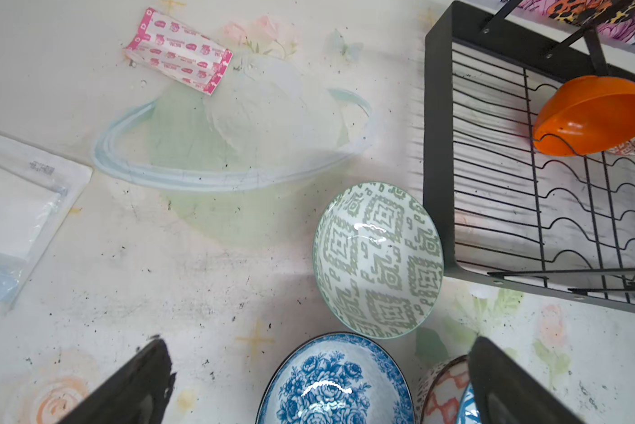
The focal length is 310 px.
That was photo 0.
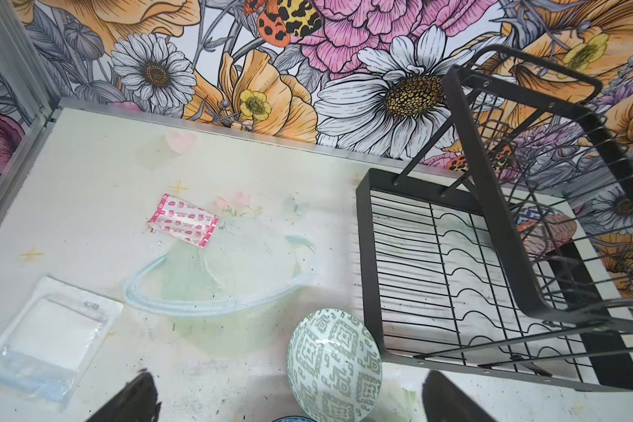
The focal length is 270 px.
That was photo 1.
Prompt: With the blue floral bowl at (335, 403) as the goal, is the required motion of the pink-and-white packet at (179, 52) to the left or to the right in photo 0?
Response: right

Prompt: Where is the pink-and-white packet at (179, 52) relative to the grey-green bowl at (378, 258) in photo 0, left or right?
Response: left

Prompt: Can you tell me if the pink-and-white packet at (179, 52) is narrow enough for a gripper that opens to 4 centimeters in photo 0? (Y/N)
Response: N

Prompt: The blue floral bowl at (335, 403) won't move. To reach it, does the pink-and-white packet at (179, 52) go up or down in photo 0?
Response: down

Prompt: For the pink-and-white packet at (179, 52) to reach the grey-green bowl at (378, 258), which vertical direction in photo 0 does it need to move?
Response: down

